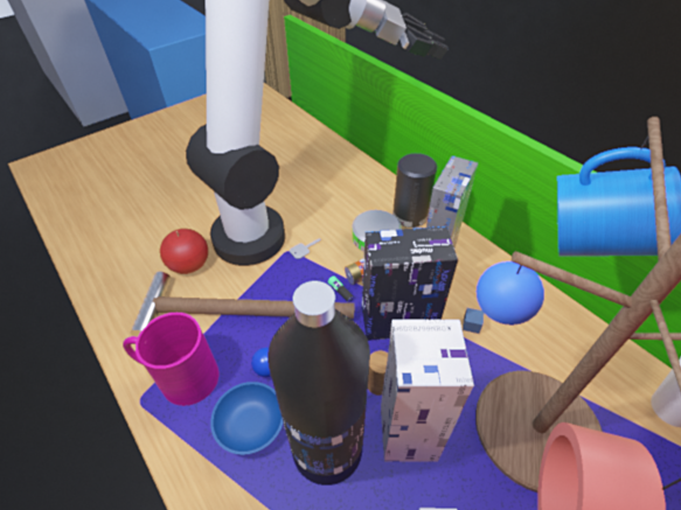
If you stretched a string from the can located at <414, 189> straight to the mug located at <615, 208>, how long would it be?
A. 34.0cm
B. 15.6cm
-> A.
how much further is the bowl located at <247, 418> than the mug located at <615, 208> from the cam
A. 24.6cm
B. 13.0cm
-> B.
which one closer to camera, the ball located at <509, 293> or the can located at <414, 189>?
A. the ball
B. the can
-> A.
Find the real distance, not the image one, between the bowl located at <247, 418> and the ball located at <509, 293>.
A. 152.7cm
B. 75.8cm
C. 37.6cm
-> C.
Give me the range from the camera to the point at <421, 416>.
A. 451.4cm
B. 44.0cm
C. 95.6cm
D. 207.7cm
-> B.
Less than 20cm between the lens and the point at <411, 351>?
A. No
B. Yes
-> A.
